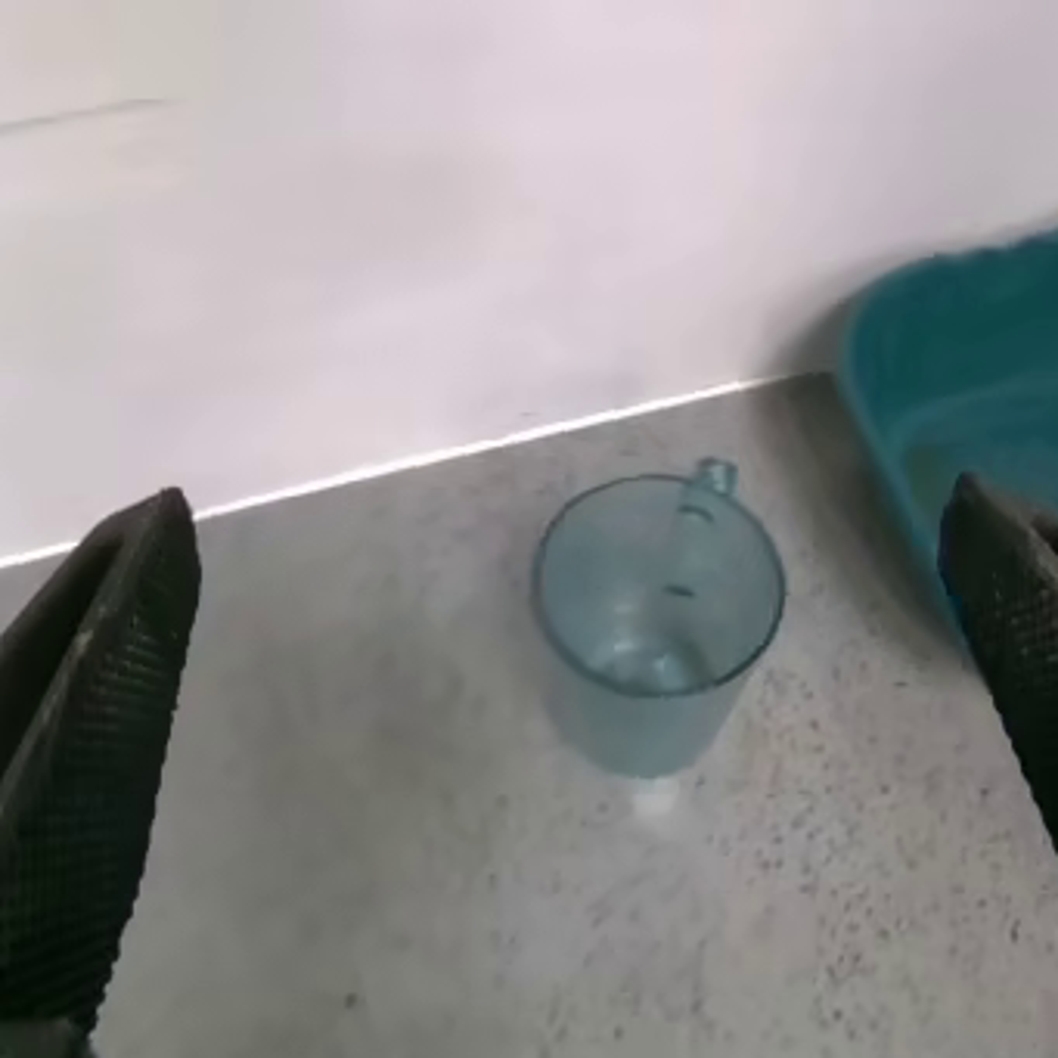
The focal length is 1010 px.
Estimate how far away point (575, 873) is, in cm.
39.3
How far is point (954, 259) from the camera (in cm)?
43.5
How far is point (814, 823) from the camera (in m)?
0.40
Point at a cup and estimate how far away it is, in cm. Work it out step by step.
Location: (656, 591)
Opposite edges: (628, 478), (695, 759)
Size in the image = √((695 - 628)² + (759 - 478)²) = 289 px
Real size ≈ 11.0 cm
Depth = focal length × real size / size in the image = 1010 × 11.0 / 289 = 38.4 cm
